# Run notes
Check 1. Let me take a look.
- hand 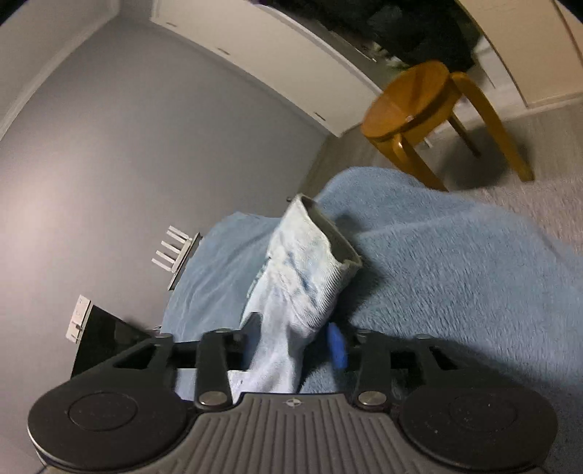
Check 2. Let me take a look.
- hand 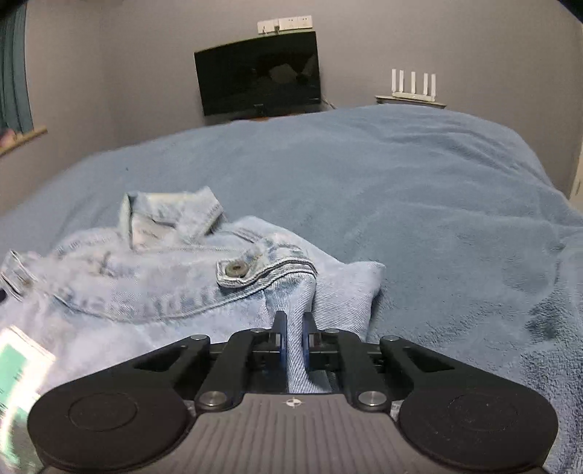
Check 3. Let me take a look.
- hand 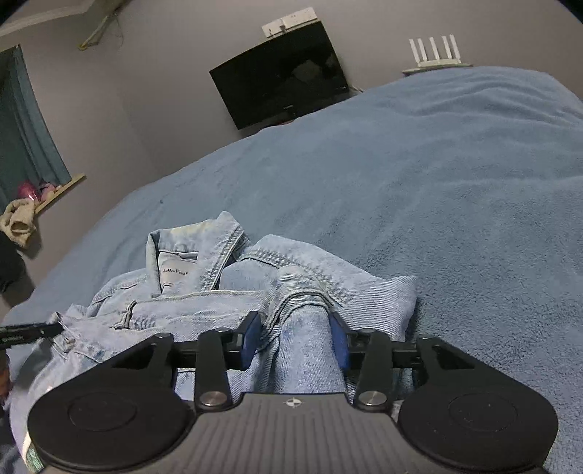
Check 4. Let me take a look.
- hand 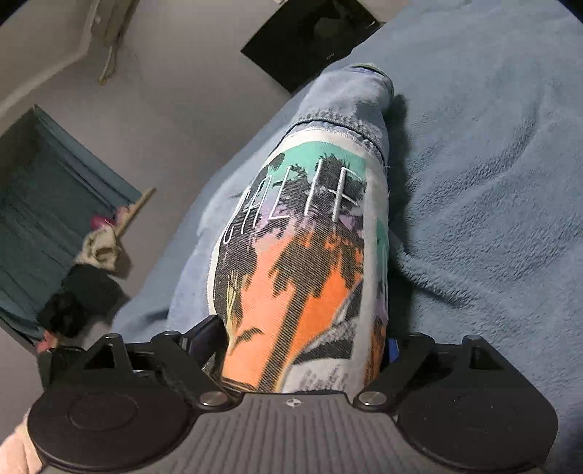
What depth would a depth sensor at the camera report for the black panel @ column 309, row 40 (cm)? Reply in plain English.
It's roughly 124 centimeters from the lens.
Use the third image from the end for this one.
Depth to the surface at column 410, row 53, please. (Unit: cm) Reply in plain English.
The camera is 124 centimeters from the surface at column 410, row 53.
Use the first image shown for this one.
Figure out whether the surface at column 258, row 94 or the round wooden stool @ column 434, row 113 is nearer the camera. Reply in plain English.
It's the round wooden stool @ column 434, row 113.
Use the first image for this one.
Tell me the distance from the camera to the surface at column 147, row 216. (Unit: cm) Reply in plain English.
It's about 169 centimeters away.
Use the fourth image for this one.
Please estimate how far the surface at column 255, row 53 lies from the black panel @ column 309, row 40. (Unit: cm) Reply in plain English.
About 36 centimeters.
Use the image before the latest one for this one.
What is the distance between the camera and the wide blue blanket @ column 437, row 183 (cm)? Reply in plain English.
Roughly 27 centimeters.
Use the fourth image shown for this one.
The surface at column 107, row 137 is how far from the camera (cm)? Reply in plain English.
Somewhere near 174 centimeters.
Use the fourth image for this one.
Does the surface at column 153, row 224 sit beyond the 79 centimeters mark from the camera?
Yes
